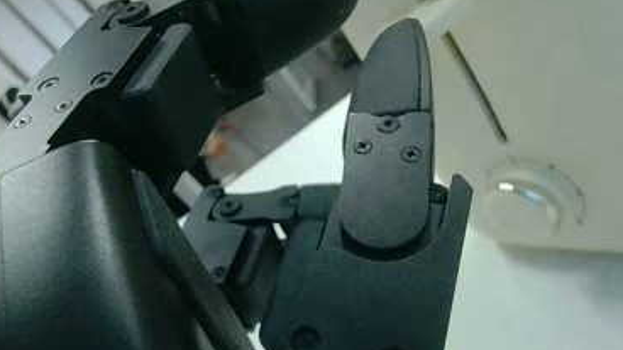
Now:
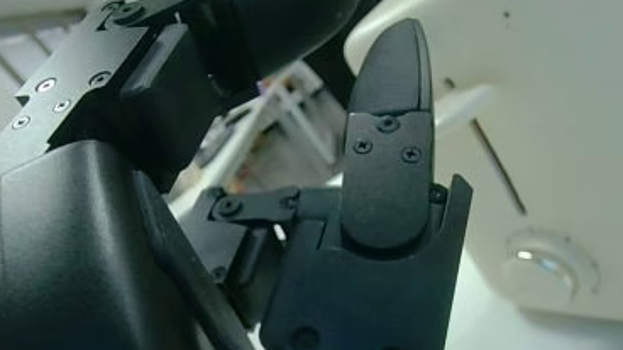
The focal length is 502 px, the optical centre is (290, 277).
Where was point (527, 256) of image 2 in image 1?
[508, 187]
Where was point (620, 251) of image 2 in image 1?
[607, 175]
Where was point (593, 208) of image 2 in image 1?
[578, 129]
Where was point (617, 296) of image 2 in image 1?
[603, 226]
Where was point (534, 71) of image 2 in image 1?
out of view
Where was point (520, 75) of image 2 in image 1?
out of view
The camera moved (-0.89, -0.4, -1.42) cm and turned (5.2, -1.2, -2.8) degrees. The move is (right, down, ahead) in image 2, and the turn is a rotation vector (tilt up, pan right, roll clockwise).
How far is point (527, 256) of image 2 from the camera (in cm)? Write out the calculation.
In image 1: (508, 187)
Lens distortion: small
Corrected for the turn = (508, 187) rotated by (-5.2, 1.2, 2.8) degrees = (521, 244)
Parallax in y = 244 - 256 = -12 px
Pixels from centre = 244 - 277 = -33 px
Depth = (focal length * move down - pixels from centre * move ahead) / parallax = (502 * (-0.4) - (-33) * (-1.42)) / (-12) = (-200.8 - 46.86) / (-12) = -247.66 / (-12) = 20.6 cm
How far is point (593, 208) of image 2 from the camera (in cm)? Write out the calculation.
In image 1: (578, 129)
Lens distortion: small
Corrected for the turn = (578, 129) rotated by (-5.2, 1.2, 2.8) degrees = (592, 190)
Parallax in y = 190 - 208 = -18 px
Pixels from centre = 190 - 277 = -87 px
Depth = (focal length * move down - pixels from centre * move ahead) / parallax = (502 * (-0.4) - (-87) * (-1.42)) / (-18) = (-200.8 - 123.54) / (-18) = -324.34 / (-18) = 18.0 cm
